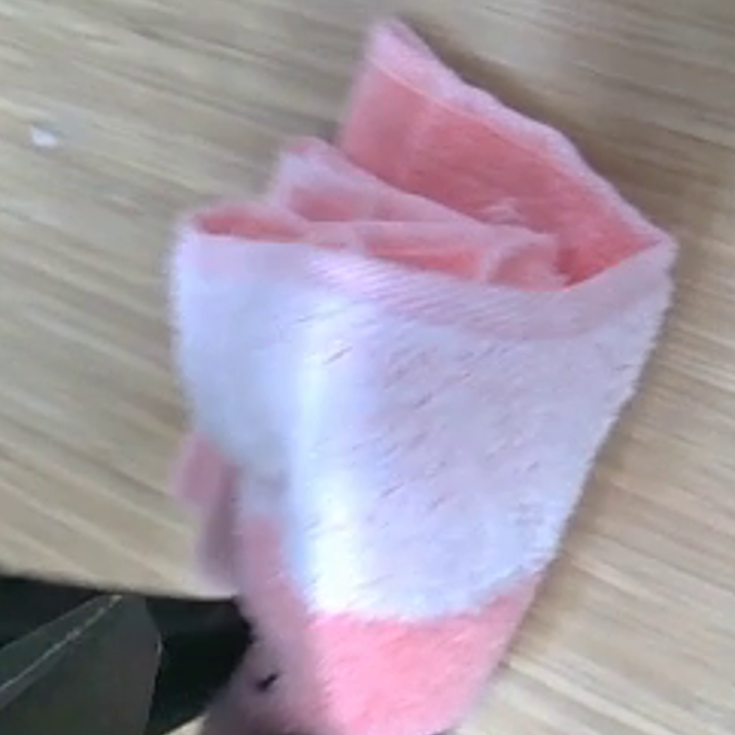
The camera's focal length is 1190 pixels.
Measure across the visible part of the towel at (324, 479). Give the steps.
Actual size ~ 13.0 cm
Endpoints: (203, 732), (503, 108)
Size in pixels = sqrt((503 - 203)**2 + (732 - 108)**2) = 692 px
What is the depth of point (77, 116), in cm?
25.7
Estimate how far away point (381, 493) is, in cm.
18.6
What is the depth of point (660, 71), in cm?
18.7
